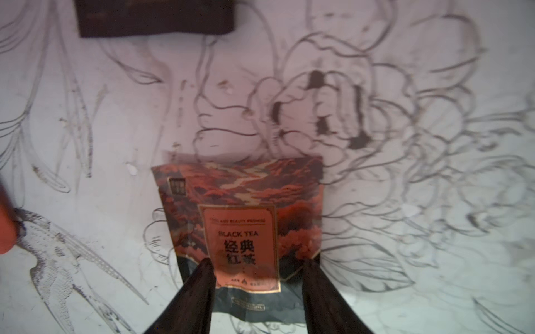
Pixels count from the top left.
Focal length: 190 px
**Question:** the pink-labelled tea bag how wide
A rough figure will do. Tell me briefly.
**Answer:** Around 8 cm across.

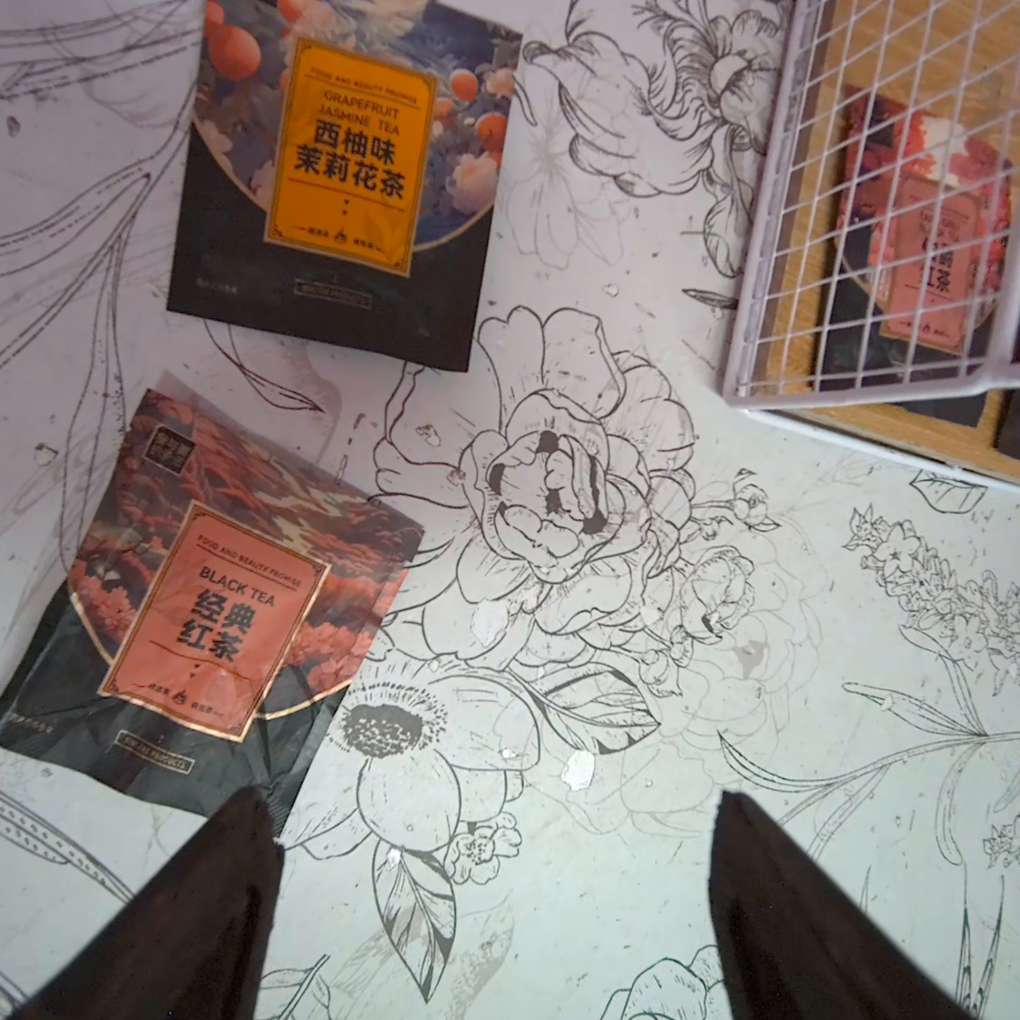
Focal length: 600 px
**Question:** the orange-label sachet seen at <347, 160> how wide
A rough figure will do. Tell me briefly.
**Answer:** Around 4 cm across.

